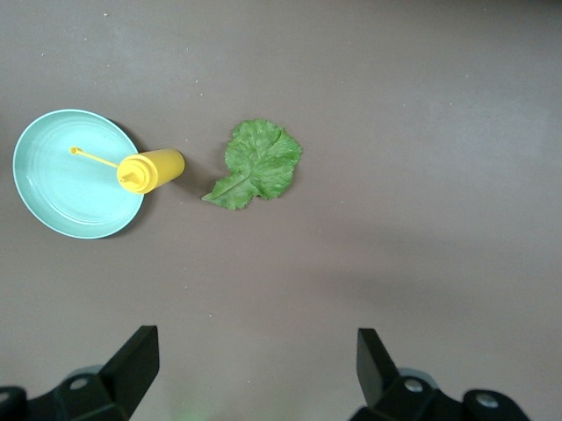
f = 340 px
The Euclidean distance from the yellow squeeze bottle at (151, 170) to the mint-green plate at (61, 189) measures 238 millimeters.
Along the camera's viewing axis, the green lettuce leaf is 532 millimeters out.
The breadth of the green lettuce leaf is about 112 millimeters.
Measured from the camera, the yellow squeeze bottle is 402 millimeters away.
